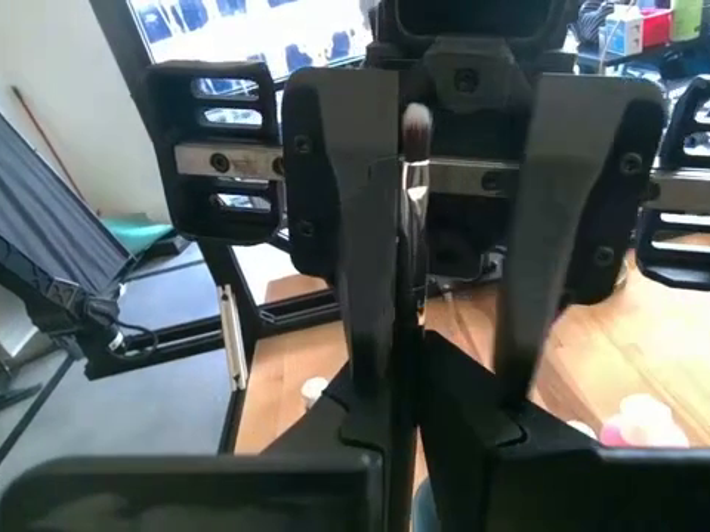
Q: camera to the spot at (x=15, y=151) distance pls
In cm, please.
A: 273 cm
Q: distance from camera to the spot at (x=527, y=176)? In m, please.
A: 0.10 m
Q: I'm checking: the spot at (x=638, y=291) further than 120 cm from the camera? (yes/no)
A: No
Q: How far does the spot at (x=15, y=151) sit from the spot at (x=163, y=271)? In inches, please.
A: 43 in
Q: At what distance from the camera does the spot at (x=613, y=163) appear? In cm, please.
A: 11 cm
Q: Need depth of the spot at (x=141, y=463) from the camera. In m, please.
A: 0.04 m
